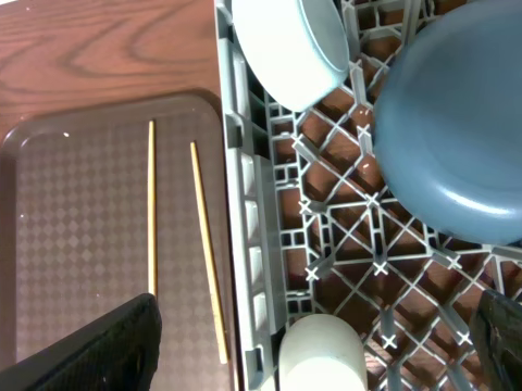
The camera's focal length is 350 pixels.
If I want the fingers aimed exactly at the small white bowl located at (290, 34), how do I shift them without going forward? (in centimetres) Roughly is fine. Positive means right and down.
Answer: -2, -7
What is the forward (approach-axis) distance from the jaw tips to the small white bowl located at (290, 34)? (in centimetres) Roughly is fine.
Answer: 20
